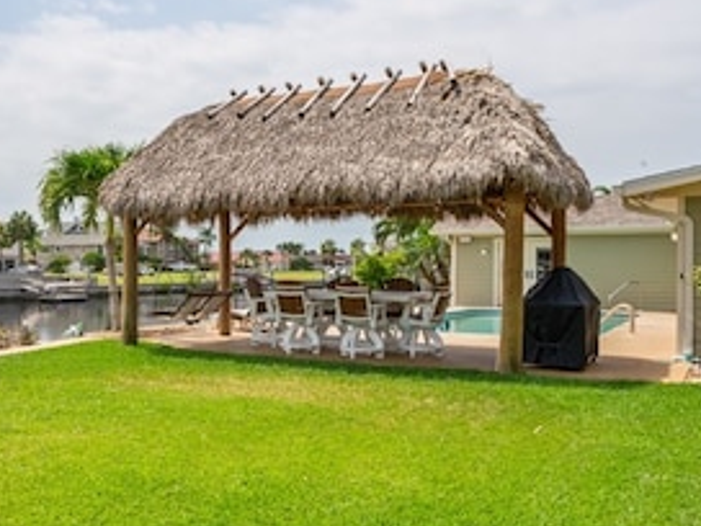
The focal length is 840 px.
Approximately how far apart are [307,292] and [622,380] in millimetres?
4197

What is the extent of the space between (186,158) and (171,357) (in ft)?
10.5

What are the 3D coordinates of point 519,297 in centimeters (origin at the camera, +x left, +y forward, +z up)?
(-194, 1047, -42)

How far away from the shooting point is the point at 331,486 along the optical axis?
5167 mm

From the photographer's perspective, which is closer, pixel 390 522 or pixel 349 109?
pixel 390 522

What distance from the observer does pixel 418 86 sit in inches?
480

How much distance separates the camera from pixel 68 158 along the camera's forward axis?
76.3ft

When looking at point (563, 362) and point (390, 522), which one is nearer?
point (390, 522)

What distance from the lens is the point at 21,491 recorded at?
477 centimetres

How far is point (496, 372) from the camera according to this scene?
34.0 feet

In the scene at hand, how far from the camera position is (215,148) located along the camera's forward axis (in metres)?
12.6

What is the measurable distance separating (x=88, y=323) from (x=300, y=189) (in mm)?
23311

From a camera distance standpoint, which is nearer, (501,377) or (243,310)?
(501,377)

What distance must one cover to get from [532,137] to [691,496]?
6157 millimetres

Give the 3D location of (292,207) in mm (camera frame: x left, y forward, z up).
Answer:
(886, 12272, 803)

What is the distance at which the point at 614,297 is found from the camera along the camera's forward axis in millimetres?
22313

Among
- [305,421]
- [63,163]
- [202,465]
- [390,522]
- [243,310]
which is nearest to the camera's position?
[390,522]

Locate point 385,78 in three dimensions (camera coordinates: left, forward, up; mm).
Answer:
(-452, 12789, 2731)

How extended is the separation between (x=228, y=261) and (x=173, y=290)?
26.0m

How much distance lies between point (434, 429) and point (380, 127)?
5.64 meters

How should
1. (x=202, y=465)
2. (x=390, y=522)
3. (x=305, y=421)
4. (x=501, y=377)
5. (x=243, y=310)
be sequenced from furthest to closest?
1. (x=243, y=310)
2. (x=501, y=377)
3. (x=305, y=421)
4. (x=202, y=465)
5. (x=390, y=522)

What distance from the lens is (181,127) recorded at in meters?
13.6

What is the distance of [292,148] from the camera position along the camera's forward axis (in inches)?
471
